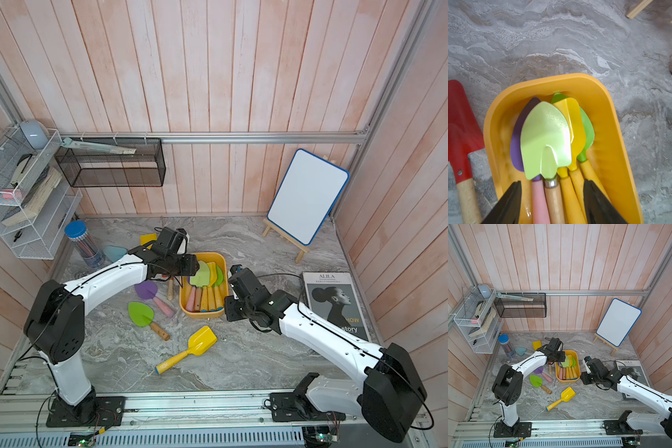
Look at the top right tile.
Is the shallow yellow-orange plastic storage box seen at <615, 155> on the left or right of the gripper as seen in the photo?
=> Right!
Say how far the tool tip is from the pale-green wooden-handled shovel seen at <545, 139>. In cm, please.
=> The fingertips are 7cm from the pale-green wooden-handled shovel seen at <545, 139>.
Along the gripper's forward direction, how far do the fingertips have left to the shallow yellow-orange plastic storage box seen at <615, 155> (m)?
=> That'd be 0.08m.
